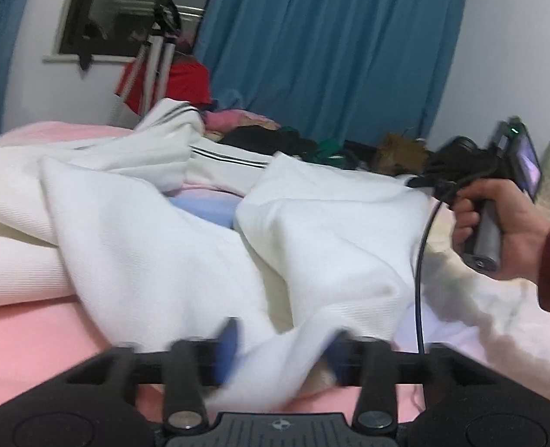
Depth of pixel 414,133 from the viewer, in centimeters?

Somewhere near 212.2 cm.

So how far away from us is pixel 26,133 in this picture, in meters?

It's about 0.454 m away.

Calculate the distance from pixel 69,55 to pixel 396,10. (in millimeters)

It's about 2024 mm.

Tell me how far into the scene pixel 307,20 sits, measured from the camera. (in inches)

About 64.3 in from the camera.

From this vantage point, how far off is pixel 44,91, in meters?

The camera is 1.451 m from pixel 44,91.

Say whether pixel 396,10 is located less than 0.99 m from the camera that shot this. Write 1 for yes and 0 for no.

0

